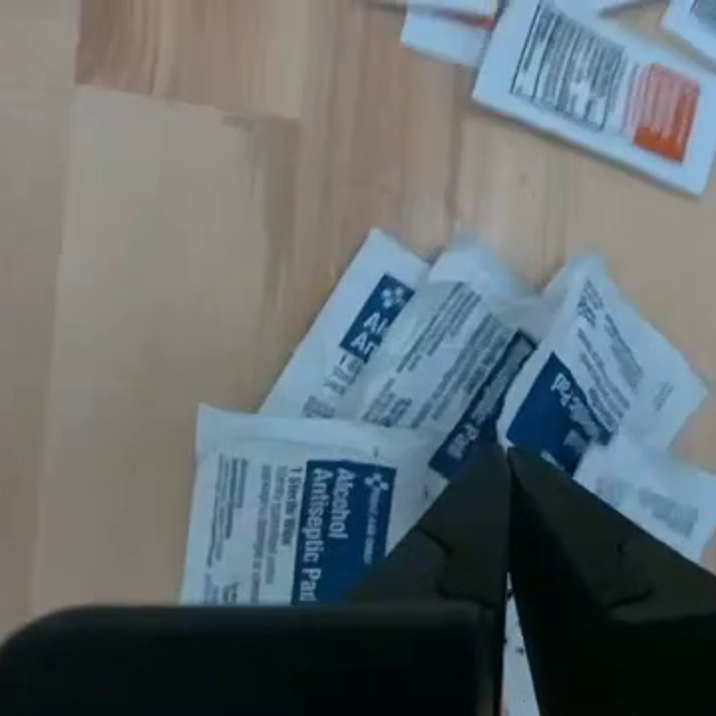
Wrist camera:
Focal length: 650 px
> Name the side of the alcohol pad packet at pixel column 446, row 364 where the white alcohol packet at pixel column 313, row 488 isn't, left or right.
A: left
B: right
B
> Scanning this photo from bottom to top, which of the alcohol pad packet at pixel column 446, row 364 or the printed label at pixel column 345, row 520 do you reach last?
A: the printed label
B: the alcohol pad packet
B
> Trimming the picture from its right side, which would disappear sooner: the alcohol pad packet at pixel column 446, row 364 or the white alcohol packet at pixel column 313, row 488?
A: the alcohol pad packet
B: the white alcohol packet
A
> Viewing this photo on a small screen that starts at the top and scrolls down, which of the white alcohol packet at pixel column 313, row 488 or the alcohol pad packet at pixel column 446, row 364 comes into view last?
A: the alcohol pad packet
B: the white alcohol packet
B
